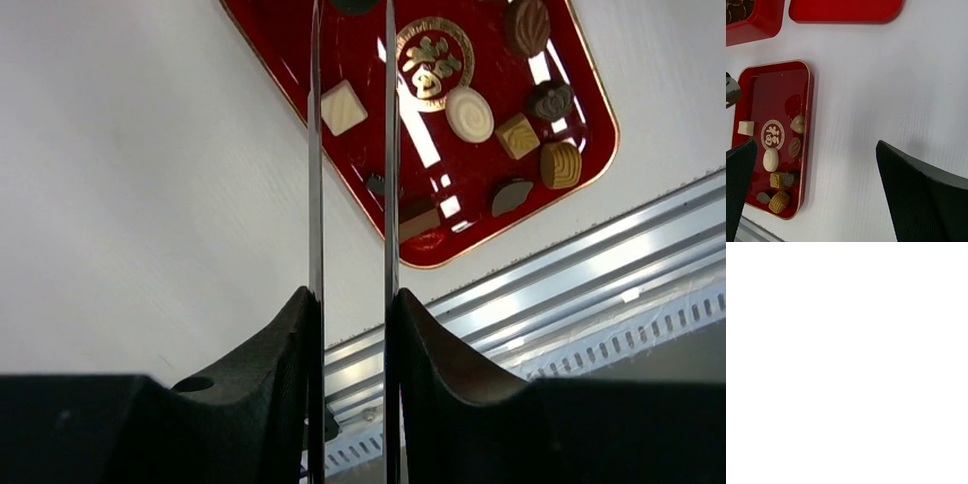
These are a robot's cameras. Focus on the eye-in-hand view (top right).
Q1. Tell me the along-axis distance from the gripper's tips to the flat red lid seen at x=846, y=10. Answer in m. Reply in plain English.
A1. 0.217 m along the approach axis.

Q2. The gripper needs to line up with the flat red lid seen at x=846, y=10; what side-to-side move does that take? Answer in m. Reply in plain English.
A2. Maybe 0.040 m right.

